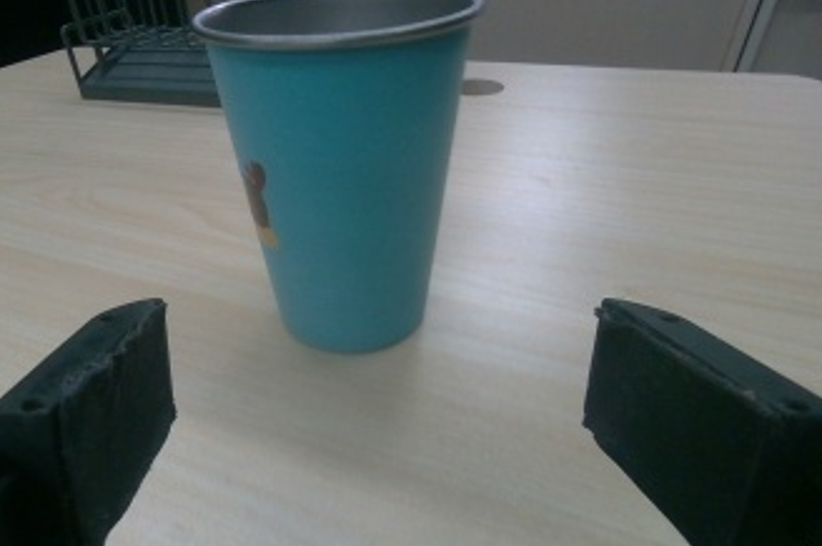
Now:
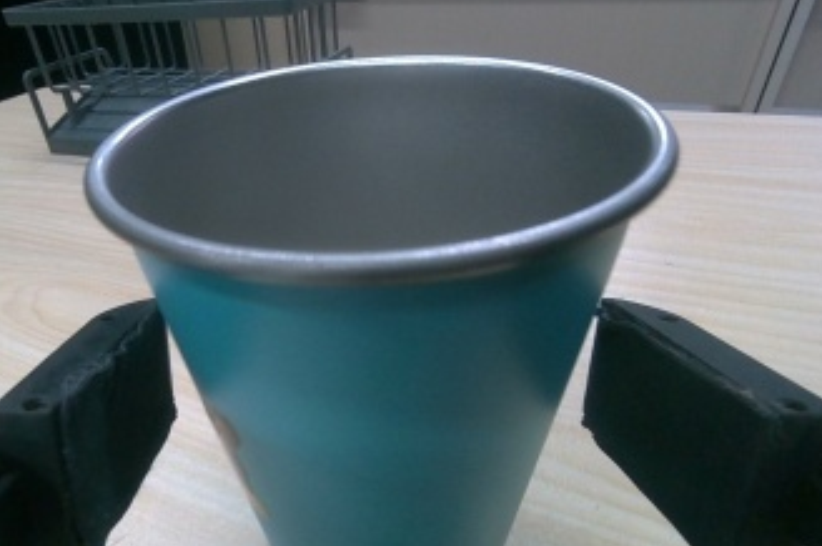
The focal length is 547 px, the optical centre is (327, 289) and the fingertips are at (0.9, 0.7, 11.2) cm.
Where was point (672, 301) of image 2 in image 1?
[581, 191]
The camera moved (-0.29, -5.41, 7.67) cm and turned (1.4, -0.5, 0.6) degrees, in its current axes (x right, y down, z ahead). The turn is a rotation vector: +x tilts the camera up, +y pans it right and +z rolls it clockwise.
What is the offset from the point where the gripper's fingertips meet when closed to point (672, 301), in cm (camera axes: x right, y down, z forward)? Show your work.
In image 1: (581, 191)
Lens distortion: small
With the camera's turn undone = (581, 191) rotated by (-1.4, 0.5, -0.6) degrees = (585, 202)
Shift in y = 202 − 301 = -99 px
Pixels from centre = 202 − 289 = -87 px
Depth = (focal length × move down − pixels from centre × move ahead) / shift = (547 × (-5.41) − (-87) × 7.67) / (-99) = (-2959.27 − (-667.29)) / (-99) = -2291.98 / (-99) = 23.2 cm
Right of the camera = (x − centre x) × depth / focal length = (672 − 327) × 23.2 / 547 = 14.6 cm
Down from the camera = (y − centre y) × depth / focal length = (301 − 289) × 23.2 / 547 = 0.5 cm
From the fingertips = (right, down, depth) − fingertips = (14.6, 0.5, 23.2) − (0.9, 0.7, 11.2) = (13.7, -0.2, 12.0) cm
Between the fingers? no
